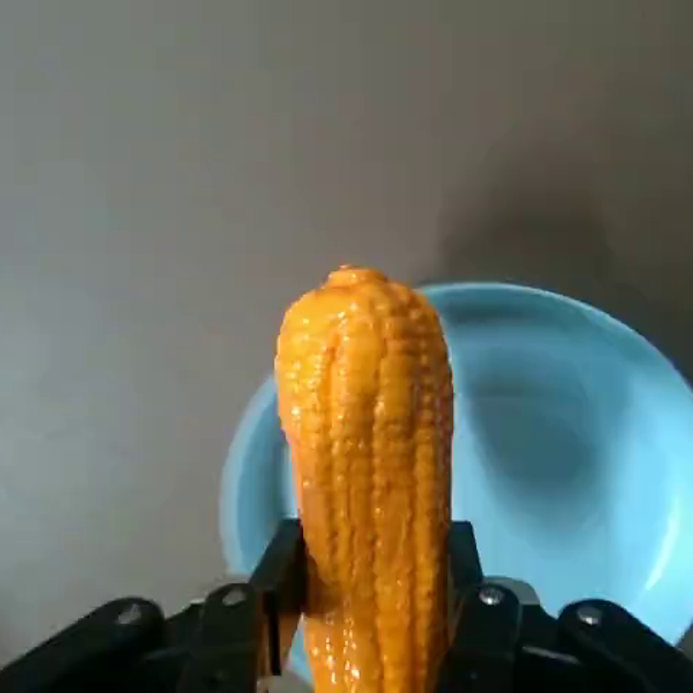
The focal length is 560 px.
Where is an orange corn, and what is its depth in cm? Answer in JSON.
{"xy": [364, 376], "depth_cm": 12.5}
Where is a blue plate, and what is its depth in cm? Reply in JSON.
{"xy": [591, 487], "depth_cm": 21.2}
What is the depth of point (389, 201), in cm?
19.4
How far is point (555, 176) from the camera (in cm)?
19.0
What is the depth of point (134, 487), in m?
0.222
